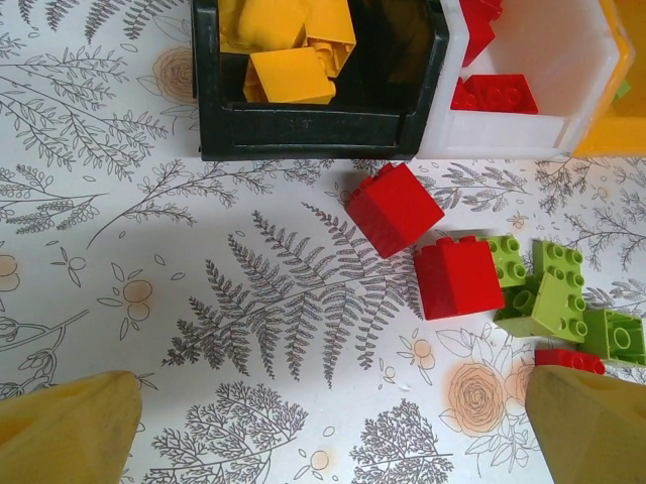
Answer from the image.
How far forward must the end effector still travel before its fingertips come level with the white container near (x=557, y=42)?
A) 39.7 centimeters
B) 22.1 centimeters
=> B)
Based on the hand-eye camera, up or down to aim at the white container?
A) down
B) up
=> B)
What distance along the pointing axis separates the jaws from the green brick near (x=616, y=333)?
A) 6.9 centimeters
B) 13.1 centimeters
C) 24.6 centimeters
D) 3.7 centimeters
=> B)
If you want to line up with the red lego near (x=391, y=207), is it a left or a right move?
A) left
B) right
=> B)
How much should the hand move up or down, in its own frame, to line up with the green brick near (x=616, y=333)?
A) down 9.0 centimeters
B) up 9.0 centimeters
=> A)
